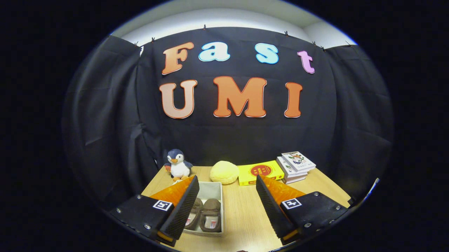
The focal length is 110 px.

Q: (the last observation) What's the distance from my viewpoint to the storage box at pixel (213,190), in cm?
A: 41.5 cm
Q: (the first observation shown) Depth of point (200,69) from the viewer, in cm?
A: 70.5 cm
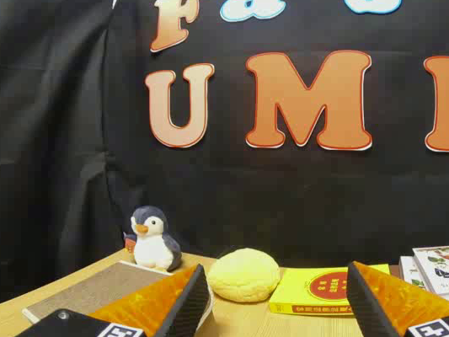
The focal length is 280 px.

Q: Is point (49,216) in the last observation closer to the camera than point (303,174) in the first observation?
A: No
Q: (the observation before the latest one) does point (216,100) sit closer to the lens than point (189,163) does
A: No
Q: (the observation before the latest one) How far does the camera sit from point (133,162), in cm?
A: 71.1 cm
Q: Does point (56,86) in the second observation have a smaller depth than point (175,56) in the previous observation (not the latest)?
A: No
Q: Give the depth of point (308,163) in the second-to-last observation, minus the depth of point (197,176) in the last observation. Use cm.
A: -35.1 cm
